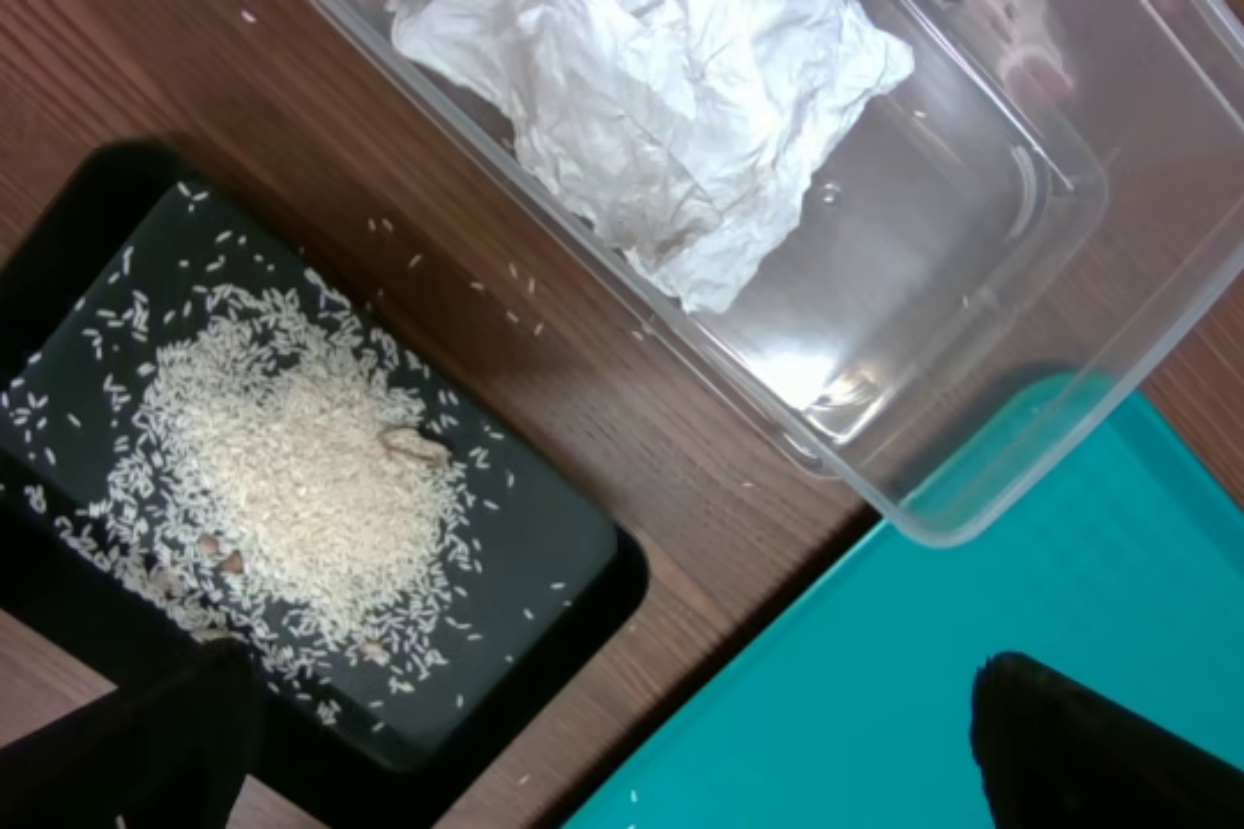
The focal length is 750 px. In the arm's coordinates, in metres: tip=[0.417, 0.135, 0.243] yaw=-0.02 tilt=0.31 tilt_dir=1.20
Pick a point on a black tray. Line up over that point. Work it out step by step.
Black tray: pixel (549, 574)
Where the gripper would land: (558, 398)
Offset right in the picture ≈ -0.004 m
Offset up in the picture ≈ -0.083 m
Picture right, in the arm's axes = (cos(yaw), sin(yaw)) = (cos(-0.02), sin(-0.02)) = (1.000, -0.020)
Picture up, in the arm's axes = (-sin(yaw), cos(yaw)) = (0.020, 1.000)
Move = offset right × picture right + offset up × picture up = -0.004 × (1.000, -0.020) + (-0.083) × (0.020, 1.000) = (-0.006, -0.083) m
Goal = tip + move = (0.417, 0.135) + (-0.006, -0.083) = (0.411, 0.052) m
Length of the move = √((-0.006)² + (-0.083)²) = 0.083 m
Lined up before moving (within 0.02 m)? 0.083 ≥ 0.02, so no
